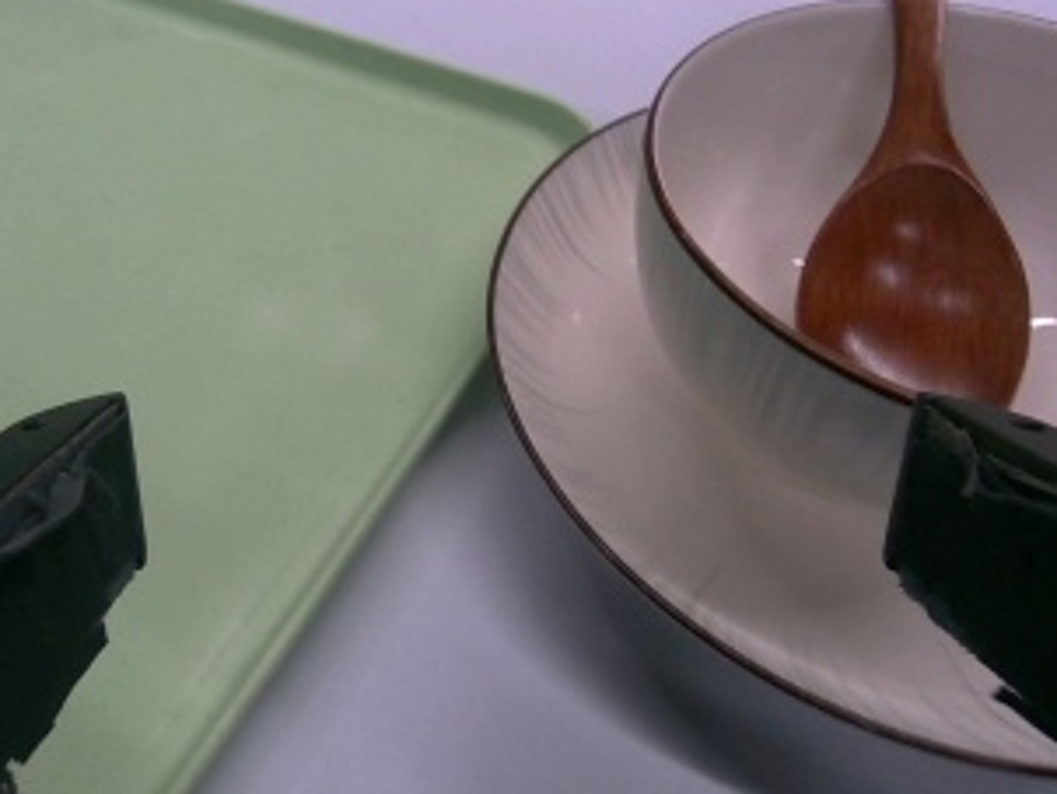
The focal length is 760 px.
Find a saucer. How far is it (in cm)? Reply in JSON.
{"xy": [743, 543], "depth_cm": 15.8}
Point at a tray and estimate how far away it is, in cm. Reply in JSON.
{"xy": [78, 187], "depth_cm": 24.5}
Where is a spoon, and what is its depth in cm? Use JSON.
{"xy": [915, 295], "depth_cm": 15.5}
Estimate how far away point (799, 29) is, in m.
0.166
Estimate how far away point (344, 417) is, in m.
0.189
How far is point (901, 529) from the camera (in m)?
0.086
